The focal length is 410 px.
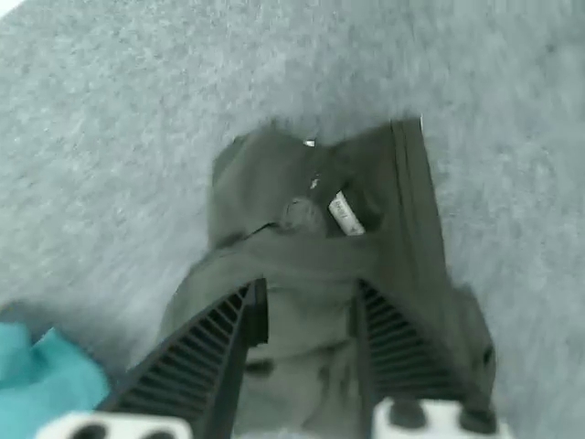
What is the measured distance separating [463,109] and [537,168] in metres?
0.06

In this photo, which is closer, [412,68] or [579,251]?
[579,251]

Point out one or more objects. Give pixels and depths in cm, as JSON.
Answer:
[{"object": "cloth", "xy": [315, 202], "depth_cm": 23.1}]

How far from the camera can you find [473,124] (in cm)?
26.3

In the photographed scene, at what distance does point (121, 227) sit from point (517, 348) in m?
0.27

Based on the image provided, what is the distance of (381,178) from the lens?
0.25m

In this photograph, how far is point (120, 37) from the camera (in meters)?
0.31

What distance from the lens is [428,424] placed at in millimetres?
73

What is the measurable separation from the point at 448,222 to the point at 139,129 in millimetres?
221

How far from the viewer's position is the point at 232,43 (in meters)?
0.29

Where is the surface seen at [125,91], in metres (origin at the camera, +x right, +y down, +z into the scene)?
(-0.121, -0.094, 0.302)

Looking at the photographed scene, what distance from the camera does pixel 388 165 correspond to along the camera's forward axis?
25.8cm

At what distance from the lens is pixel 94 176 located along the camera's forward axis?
0.981ft

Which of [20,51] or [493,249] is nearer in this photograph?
[493,249]

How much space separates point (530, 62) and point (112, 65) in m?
0.29

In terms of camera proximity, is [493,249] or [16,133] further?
[16,133]

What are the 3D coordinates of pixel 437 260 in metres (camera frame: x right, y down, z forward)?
(0.080, 0.022, 0.227)

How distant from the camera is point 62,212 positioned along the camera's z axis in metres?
0.30
